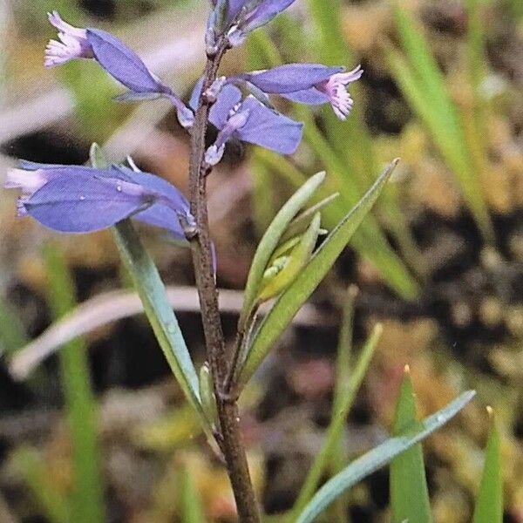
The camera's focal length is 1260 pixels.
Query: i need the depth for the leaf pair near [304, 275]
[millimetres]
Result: 47mm.
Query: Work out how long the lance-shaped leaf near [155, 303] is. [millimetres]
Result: 12mm.
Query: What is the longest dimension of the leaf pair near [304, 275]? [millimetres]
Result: 10mm.
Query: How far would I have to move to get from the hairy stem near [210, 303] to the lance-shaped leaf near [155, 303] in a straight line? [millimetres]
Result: 5mm.
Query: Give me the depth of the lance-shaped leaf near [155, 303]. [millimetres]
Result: 49mm.
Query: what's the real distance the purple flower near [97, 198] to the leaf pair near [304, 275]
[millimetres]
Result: 8mm.
